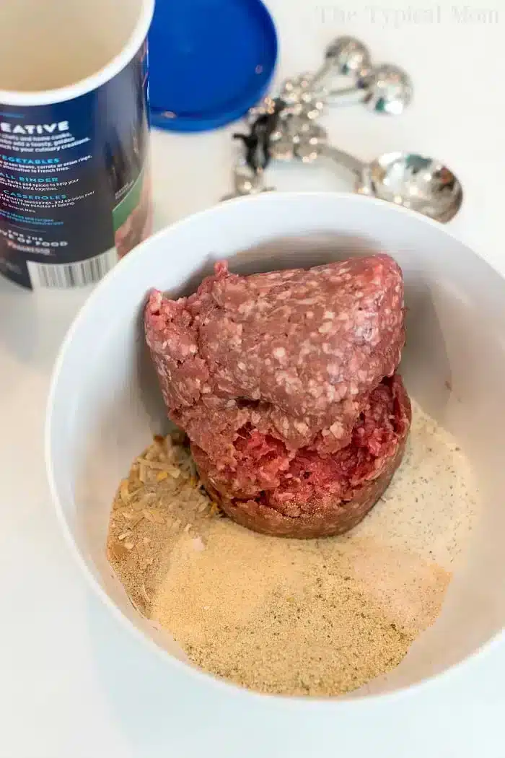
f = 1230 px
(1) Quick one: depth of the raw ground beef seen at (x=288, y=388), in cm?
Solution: 52 centimeters
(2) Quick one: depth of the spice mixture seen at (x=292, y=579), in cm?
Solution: 54 centimeters
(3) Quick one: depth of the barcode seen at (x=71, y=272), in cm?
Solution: 57 centimeters
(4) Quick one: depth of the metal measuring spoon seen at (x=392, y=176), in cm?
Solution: 64 centimeters
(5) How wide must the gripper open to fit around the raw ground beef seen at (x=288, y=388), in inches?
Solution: 5 inches
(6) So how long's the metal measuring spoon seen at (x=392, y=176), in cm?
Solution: 9 centimeters
